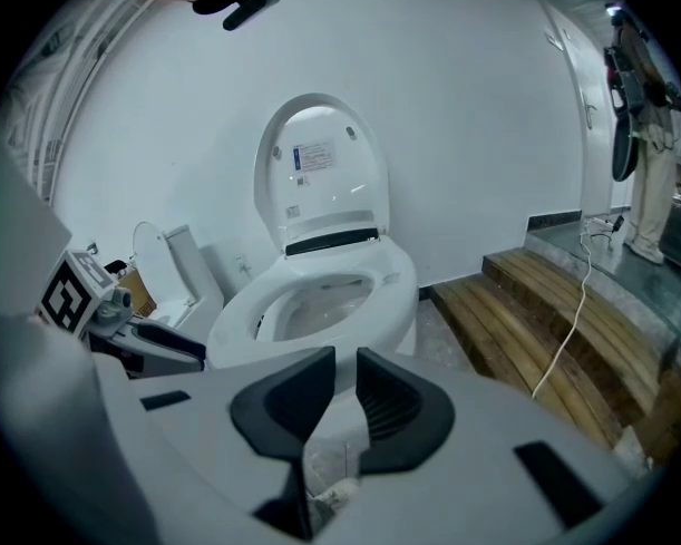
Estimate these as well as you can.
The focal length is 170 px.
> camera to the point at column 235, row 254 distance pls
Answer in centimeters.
I'd estimate 76.0 centimeters.
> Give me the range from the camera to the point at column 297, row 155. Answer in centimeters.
49.1 centimeters or so.
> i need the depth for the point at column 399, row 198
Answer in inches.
The camera is 25.4 inches from the point at column 399, row 198.
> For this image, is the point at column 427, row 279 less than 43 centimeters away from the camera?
no
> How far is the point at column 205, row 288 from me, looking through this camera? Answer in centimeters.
67.0 centimeters, roughly.
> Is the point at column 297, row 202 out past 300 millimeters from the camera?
yes
